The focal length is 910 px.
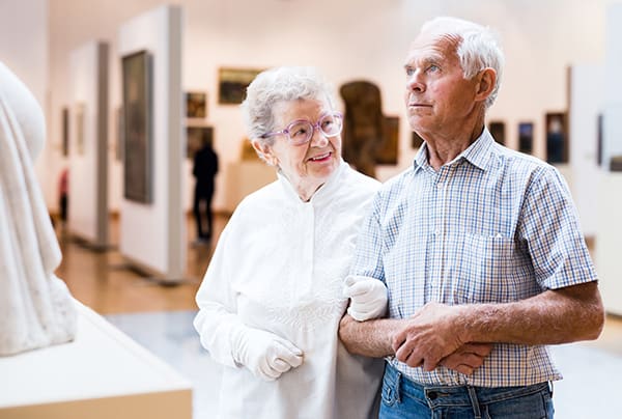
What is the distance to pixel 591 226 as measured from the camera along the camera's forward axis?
20.9m

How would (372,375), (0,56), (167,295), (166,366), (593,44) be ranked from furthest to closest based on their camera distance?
1. (593,44)
2. (0,56)
3. (167,295)
4. (372,375)
5. (166,366)

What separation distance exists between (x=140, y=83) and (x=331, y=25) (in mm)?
11512

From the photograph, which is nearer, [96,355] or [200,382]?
[96,355]

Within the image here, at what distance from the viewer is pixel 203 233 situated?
736 inches

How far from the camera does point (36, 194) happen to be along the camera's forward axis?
198cm

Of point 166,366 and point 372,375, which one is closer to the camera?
point 166,366

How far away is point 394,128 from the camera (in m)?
23.6

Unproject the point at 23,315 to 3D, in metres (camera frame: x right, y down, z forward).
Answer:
(-0.61, 0.23, 1.95)

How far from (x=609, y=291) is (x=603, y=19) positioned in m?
12.8

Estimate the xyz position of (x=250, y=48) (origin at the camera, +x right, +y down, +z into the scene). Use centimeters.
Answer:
(-167, -445, 2517)

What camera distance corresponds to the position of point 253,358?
9.62 ft

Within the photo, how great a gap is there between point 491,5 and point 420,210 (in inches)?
766

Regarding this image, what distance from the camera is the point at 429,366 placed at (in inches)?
101

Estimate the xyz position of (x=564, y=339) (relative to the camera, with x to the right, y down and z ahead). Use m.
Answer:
(0.70, 0.36, 2.53)

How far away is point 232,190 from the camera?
2555cm

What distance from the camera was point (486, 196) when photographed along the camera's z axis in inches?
106

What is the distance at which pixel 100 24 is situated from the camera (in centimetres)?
2406

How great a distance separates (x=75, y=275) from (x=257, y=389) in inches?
442

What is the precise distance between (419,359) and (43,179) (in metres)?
19.6

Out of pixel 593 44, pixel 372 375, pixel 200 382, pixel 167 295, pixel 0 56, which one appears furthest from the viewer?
pixel 593 44

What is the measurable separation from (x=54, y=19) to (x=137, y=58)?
1078 centimetres

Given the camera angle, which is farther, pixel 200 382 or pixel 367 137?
pixel 367 137
